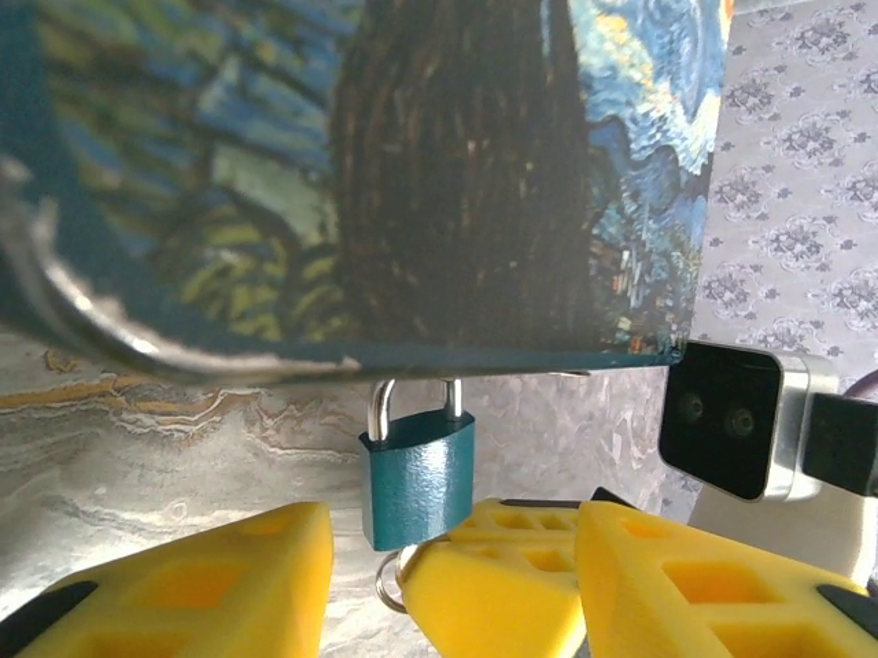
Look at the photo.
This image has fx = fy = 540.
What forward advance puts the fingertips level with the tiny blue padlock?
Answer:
0.6 inches from the fingertips.
